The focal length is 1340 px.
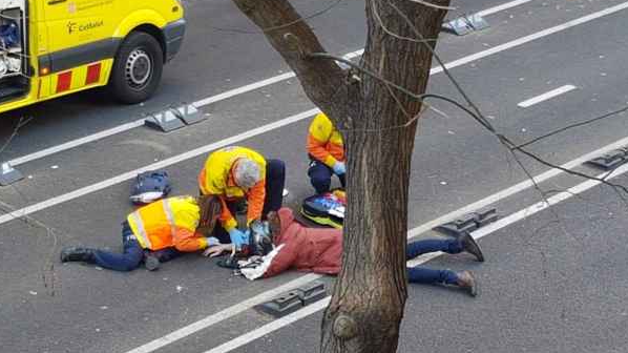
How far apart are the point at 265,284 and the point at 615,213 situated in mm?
3089

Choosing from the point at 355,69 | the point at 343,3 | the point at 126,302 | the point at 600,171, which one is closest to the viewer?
the point at 355,69

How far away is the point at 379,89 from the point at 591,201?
5109 millimetres

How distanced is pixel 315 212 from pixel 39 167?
2750 millimetres

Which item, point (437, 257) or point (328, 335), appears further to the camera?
point (437, 257)

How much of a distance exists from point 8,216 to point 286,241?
239cm

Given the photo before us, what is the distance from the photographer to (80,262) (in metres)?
10.0

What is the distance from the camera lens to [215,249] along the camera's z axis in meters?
10.1

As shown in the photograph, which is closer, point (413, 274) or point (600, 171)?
point (413, 274)

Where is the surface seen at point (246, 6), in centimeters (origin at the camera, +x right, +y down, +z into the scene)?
(-33, -84, 658)

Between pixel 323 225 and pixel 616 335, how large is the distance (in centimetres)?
263

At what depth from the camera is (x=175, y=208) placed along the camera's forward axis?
986 centimetres

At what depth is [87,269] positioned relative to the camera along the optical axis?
9.93m

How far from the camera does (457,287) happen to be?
971 centimetres

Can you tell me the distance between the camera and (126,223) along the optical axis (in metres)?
10.0

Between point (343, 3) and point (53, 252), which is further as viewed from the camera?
point (343, 3)

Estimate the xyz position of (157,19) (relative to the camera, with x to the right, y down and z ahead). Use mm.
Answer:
(-1564, -1564, 13317)

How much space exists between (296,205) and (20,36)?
9.88ft

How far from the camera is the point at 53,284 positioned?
9689mm

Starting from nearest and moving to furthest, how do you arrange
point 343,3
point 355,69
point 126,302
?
point 355,69 < point 126,302 < point 343,3

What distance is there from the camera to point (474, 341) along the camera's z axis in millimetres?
8995

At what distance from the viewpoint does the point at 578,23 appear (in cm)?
1600

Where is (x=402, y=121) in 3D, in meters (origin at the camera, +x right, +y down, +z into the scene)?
(0.44, -0.27, 6.60)
